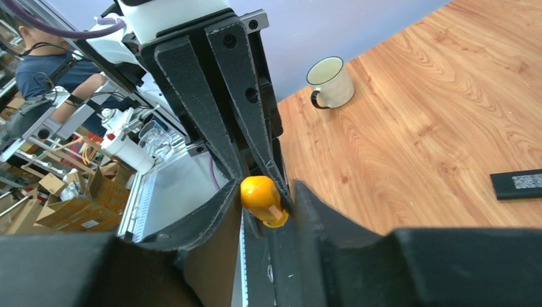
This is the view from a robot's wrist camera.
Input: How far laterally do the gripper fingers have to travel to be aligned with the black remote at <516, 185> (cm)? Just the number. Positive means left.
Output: -33.3
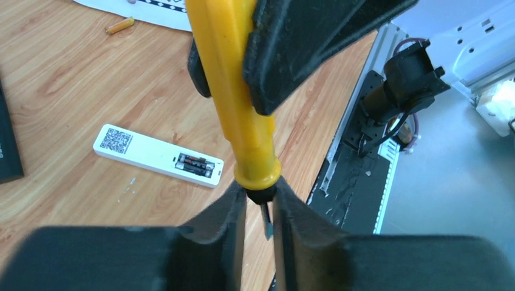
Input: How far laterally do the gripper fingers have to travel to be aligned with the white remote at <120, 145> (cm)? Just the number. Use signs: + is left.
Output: 16.3
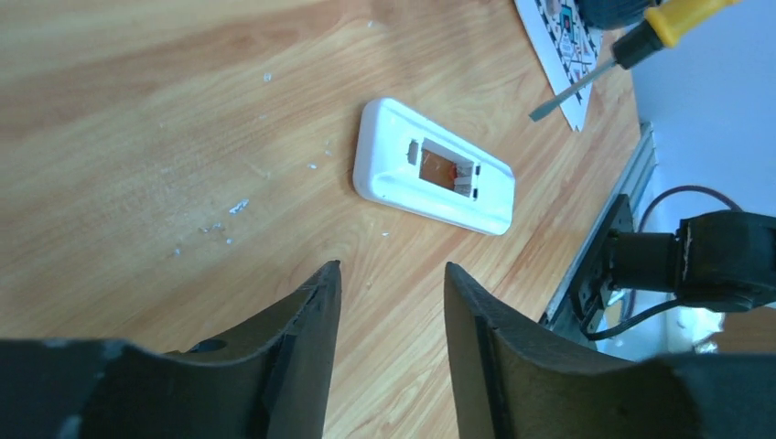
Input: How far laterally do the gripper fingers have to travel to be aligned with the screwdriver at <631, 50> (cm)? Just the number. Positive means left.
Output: -9.9
